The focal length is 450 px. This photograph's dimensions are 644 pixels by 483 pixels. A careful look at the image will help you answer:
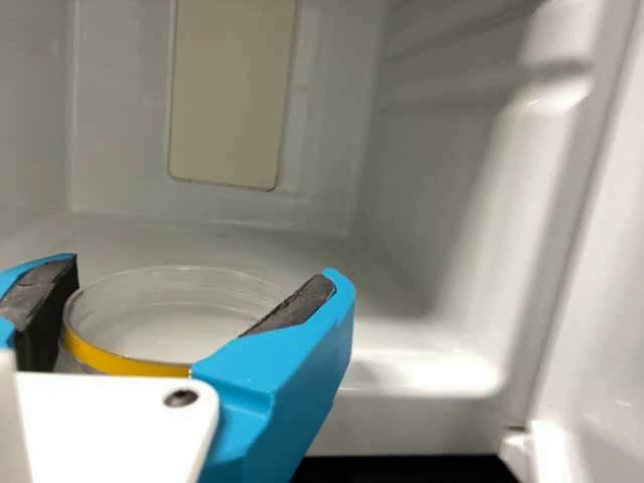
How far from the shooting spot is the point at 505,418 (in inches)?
7.23
